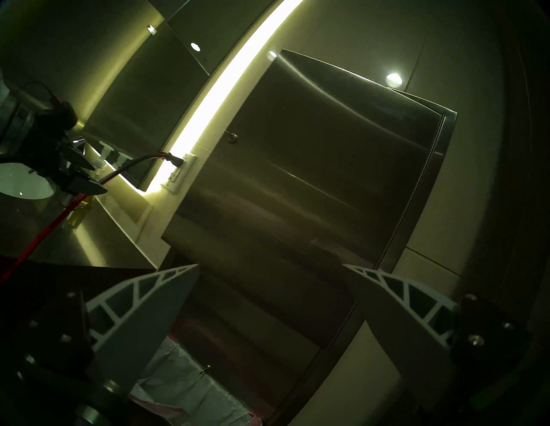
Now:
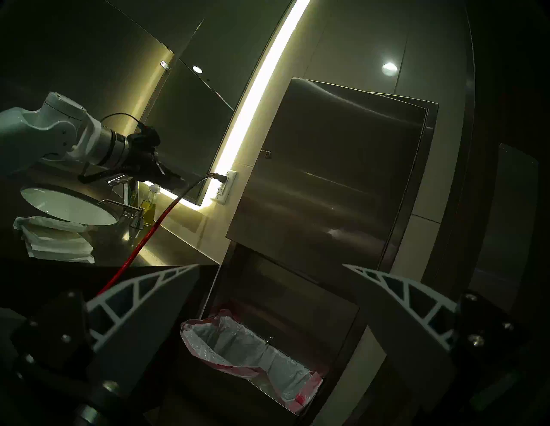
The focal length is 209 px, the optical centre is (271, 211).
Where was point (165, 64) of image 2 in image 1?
[152, 29]
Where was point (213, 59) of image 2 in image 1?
[200, 25]
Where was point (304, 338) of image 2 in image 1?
[245, 376]
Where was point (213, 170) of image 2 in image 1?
[167, 149]
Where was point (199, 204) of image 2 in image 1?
[144, 188]
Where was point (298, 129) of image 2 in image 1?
[277, 113]
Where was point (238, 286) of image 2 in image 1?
hidden
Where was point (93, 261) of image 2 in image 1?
out of view
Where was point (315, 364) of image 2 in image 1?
[258, 403]
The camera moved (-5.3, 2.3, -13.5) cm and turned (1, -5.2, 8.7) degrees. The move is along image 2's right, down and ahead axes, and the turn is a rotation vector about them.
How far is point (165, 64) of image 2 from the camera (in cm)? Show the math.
Match in image 1: (152, 29)
Lens distortion: too large to triangulate
Depth ≈ 108.4 cm
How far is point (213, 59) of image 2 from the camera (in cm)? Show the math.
Match in image 1: (200, 25)
Lens distortion: too large to triangulate
Depth ≈ 85.3 cm
